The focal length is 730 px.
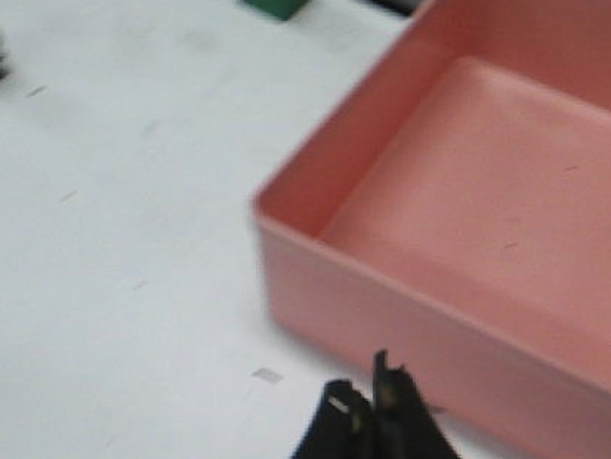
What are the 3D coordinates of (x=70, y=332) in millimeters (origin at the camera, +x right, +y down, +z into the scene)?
(-137, 60, 438)

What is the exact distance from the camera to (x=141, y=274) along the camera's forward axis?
466 millimetres

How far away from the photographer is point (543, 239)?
494 millimetres

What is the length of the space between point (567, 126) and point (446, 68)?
0.11 m

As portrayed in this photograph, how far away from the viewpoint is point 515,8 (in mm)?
555

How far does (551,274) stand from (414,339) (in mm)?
152

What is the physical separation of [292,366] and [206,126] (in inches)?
8.26

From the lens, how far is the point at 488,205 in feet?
1.68

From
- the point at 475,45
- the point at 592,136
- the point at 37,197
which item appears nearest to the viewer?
the point at 37,197

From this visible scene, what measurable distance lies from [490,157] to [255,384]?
0.25 meters

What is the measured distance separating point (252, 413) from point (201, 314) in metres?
0.07

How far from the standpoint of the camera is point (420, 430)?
0.09 meters

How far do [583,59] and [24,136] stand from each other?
1.373ft

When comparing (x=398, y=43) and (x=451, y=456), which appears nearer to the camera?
(x=451, y=456)

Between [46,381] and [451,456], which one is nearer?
[451,456]

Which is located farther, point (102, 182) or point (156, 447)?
point (102, 182)

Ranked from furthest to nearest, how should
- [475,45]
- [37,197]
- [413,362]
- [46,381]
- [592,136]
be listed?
[475,45] → [592,136] → [37,197] → [46,381] → [413,362]

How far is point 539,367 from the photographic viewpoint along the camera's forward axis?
1.084 feet

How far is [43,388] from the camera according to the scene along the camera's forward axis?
0.41 meters

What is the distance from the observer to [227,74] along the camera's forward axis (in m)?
0.59

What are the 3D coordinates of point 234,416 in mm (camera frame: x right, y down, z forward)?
(-39, 104, 409)

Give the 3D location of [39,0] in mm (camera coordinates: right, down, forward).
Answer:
(-221, -191, 632)

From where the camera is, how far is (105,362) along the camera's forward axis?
427 mm
